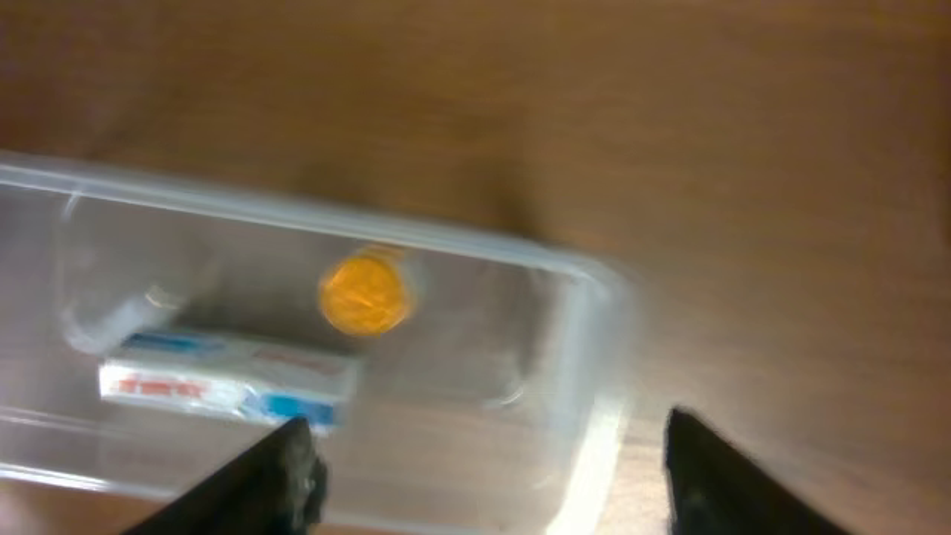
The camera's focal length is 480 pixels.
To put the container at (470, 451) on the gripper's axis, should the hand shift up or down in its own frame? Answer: down
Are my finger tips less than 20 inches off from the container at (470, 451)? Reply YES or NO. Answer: YES
